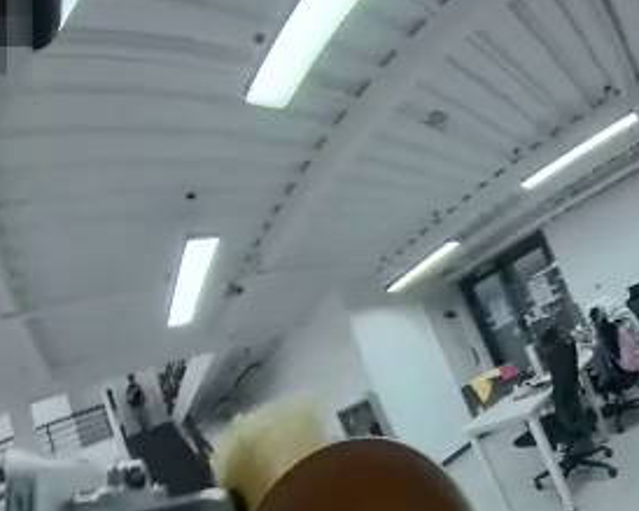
Prompt: Which of these two is further from the camera: the surface at (x=600, y=57), the surface at (x=609, y=187)?
Response: the surface at (x=609, y=187)

Prompt: Looking at this photo, is the surface at (x=560, y=185) farther from the camera than the surface at (x=192, y=285)? Return a boolean.
Response: true

Prompt: Given the surface at (x=250, y=348) and the surface at (x=180, y=190), return the one farther from the camera.
Response: the surface at (x=250, y=348)

Prompt: How far is the surface at (x=612, y=379) from me, looking through this camera?
Response: ~2.04 m

Prompt: What distance is there between the surface at (x=560, y=185) and the surface at (x=600, y=57)?
Response: ~1.95 m

Prompt: Estimate the true distance between the surface at (x=192, y=285) and the surface at (x=180, y=190).
Response: ~0.65 m

